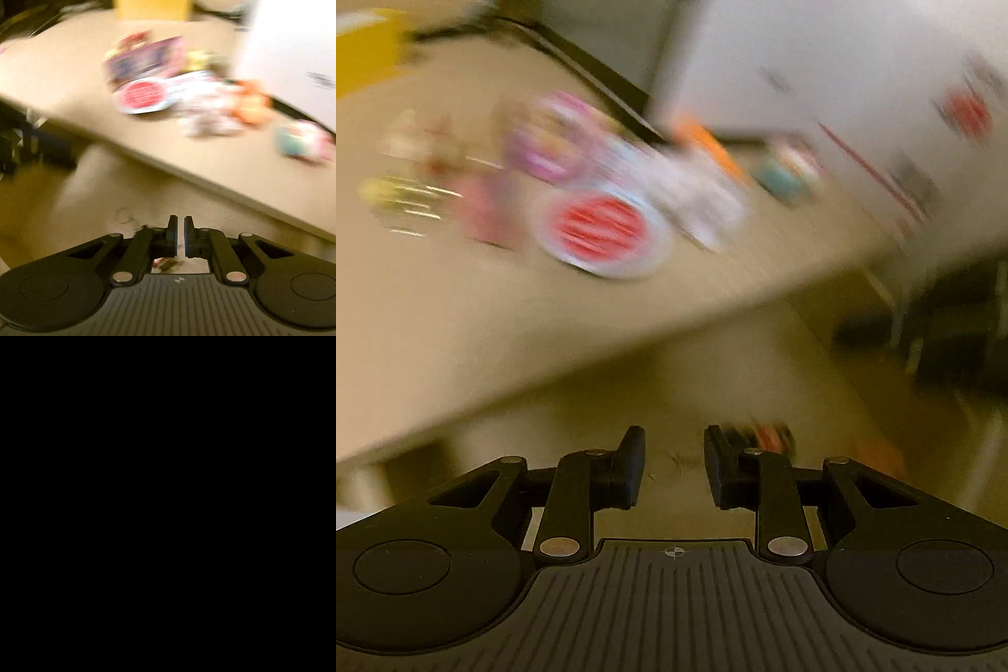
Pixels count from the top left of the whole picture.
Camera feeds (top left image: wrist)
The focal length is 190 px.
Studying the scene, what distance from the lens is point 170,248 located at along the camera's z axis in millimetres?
82

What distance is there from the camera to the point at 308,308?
0.03 m

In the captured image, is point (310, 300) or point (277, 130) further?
point (277, 130)

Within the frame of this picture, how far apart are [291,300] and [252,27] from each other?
0.27m

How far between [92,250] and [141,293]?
36mm

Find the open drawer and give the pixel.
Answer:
(47, 206)

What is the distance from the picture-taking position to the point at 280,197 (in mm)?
169

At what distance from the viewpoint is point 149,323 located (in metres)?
0.04

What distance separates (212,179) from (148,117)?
4.45 inches

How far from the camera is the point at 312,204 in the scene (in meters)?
0.16

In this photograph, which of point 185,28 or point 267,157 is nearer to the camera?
point 267,157

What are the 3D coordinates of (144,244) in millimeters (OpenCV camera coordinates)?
(-10, 32, 77)

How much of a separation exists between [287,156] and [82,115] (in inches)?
10.50

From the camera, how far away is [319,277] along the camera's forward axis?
0.04m

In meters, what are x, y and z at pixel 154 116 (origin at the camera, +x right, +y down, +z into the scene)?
(-0.017, -0.065, 0.235)

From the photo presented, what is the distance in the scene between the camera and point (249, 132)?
0.707 ft

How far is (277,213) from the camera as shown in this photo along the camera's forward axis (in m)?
0.17

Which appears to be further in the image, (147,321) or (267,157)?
(267,157)
